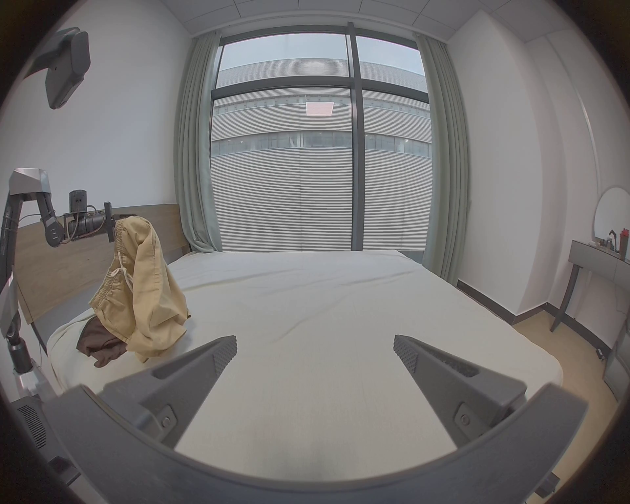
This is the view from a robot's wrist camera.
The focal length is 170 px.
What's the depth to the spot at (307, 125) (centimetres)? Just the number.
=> 134.1
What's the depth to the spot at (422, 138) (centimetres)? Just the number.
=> 128.6
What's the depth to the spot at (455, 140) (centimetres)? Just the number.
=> 113.0
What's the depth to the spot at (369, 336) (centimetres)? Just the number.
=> 49.2
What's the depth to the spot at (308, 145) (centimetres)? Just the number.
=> 139.4
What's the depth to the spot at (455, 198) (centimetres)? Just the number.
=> 125.3
